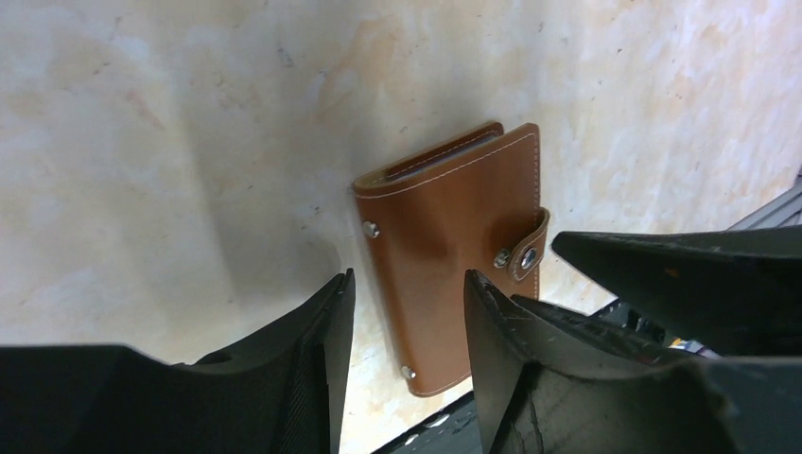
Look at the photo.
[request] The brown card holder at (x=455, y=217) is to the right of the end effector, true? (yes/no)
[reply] yes
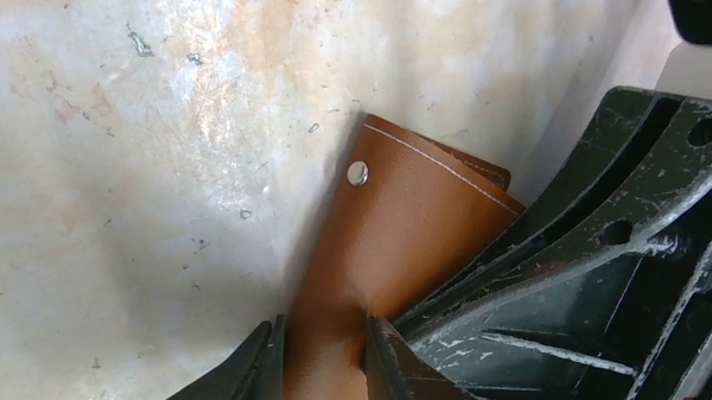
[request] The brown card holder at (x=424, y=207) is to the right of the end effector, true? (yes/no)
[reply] yes
